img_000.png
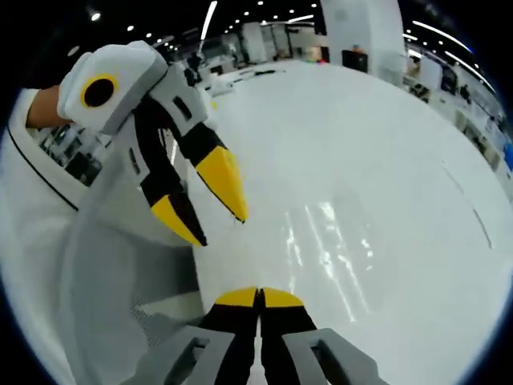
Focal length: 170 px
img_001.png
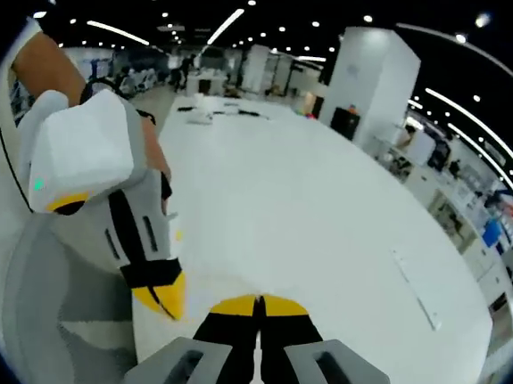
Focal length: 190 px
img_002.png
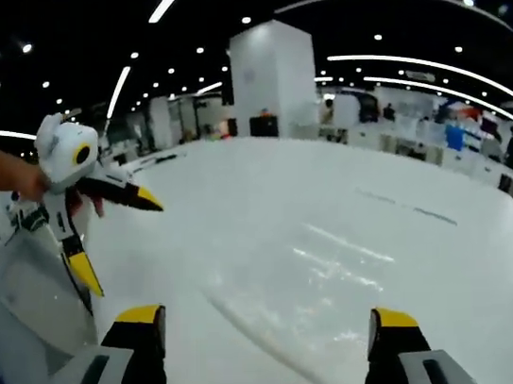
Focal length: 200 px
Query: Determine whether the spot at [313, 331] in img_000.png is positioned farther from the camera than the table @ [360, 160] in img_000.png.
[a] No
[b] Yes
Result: [a]
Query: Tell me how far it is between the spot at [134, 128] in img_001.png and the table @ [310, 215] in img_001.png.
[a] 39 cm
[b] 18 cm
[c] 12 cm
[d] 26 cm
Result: [a]
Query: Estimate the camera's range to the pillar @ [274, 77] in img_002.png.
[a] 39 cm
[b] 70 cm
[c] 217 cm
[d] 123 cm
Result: [c]
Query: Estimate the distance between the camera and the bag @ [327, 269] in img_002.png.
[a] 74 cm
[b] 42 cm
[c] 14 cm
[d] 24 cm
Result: [d]
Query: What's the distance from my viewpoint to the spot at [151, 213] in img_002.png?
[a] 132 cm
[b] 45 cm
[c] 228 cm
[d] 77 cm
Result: [b]
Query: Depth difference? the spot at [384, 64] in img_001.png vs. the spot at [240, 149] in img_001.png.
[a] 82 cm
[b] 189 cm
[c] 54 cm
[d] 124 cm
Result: [a]
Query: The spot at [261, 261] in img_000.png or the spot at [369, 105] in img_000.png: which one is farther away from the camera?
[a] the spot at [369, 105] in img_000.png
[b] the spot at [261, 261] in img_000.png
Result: [a]
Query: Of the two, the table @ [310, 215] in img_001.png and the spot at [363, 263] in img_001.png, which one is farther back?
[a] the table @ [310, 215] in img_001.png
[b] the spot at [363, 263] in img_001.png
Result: [a]
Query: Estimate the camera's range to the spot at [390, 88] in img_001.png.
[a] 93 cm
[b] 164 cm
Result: [b]
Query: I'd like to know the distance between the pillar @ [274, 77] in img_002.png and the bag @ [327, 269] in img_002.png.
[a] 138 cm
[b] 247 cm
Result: [b]
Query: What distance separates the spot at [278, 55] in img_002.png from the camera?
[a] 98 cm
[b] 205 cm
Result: [b]
